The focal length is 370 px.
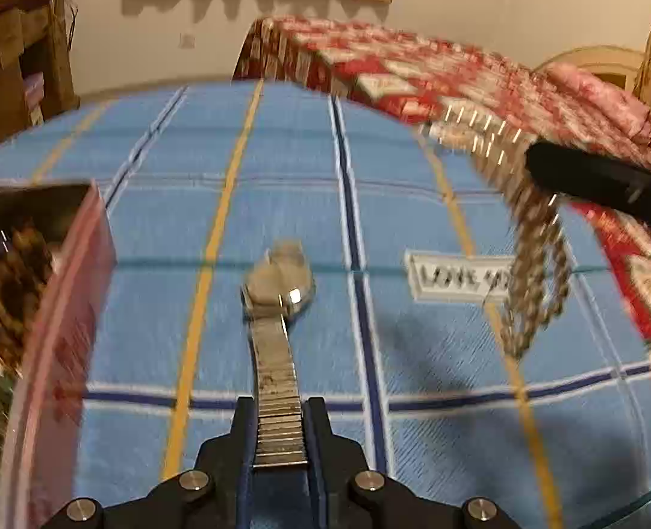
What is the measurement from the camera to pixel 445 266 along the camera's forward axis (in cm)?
21.8

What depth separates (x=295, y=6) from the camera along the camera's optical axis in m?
1.808

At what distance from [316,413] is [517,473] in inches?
4.01

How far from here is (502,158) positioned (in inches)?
4.72

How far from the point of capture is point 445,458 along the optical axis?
0.132m

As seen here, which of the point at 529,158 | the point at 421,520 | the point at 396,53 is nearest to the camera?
the point at 421,520

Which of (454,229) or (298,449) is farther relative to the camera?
(454,229)

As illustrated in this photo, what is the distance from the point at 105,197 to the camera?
0.701 ft

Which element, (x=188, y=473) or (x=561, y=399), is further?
(x=561, y=399)

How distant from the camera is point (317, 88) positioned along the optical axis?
0.718m

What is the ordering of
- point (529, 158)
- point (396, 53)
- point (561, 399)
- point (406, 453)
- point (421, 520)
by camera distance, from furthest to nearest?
point (396, 53)
point (561, 399)
point (406, 453)
point (529, 158)
point (421, 520)

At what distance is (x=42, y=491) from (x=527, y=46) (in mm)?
2941

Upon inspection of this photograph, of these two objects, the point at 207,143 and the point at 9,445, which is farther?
the point at 207,143

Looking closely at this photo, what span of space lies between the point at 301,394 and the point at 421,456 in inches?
2.21

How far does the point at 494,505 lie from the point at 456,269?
16.8 centimetres

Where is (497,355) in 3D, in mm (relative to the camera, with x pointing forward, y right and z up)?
(176, 92, -44)

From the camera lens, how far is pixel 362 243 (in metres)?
0.218

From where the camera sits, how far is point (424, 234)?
23.5 centimetres

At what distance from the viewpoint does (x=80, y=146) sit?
0.254m

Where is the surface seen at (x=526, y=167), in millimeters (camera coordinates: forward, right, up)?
(107, 67, 34)

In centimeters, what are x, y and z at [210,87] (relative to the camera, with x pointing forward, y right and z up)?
(36.3, -11.9, 20.0)

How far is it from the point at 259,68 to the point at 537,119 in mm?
878

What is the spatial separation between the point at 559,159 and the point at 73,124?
1.235 feet
